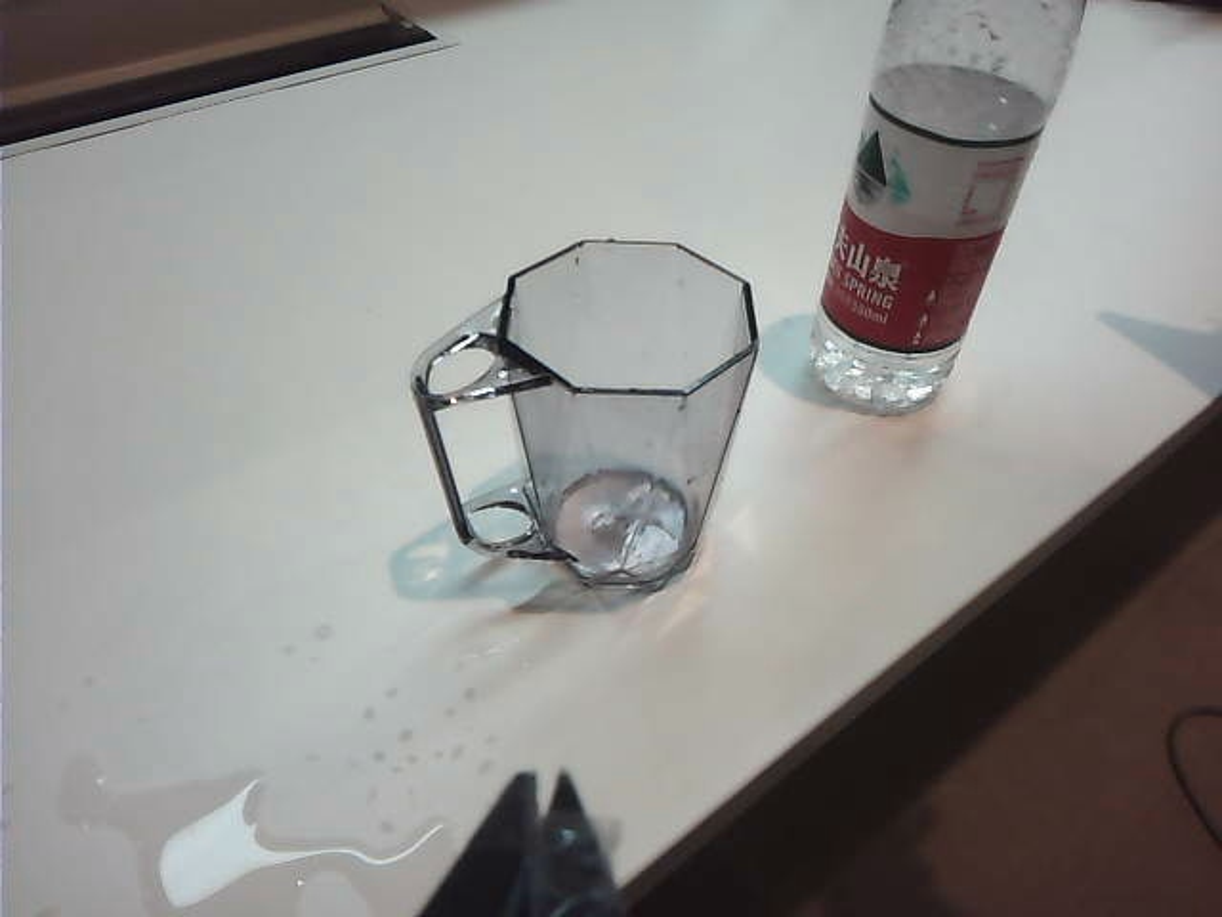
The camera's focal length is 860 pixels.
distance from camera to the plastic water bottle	28 cm
